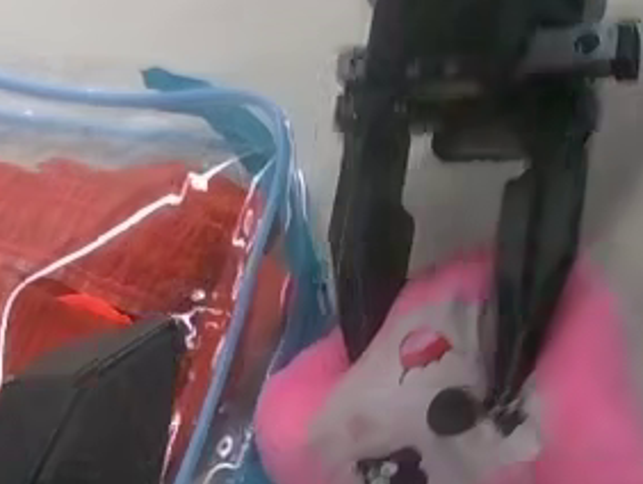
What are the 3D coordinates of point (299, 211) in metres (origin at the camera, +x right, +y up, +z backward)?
(-0.006, 0.009, -0.268)

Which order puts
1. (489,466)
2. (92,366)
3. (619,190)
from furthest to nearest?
(619,190) → (489,466) → (92,366)

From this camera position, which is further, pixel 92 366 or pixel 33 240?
pixel 33 240

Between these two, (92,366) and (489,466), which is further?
(489,466)

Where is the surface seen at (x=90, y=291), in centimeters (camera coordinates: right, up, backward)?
(-6.5, -1.4, -26.1)

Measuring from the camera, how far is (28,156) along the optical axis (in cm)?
31.6

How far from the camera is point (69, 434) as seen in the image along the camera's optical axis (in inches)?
2.78

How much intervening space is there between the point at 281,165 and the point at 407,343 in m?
0.07

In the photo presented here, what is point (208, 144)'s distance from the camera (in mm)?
292

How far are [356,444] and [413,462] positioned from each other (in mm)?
14

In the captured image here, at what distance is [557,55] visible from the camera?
0.727 ft

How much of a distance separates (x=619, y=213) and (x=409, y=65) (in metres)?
0.09

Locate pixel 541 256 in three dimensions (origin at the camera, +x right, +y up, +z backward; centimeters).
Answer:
(5.5, -0.4, -22.1)

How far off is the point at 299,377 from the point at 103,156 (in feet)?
0.39

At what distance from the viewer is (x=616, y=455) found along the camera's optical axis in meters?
0.21

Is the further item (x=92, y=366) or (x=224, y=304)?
(x=224, y=304)

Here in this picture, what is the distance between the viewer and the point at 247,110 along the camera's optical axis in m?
0.28

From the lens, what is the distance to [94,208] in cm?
27.5

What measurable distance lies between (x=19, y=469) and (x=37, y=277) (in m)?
0.21

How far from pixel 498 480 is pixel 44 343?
131 millimetres

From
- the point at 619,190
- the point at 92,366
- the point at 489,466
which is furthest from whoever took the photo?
the point at 619,190

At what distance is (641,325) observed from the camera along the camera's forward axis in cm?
24.9

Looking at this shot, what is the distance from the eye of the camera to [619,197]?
0.28 metres
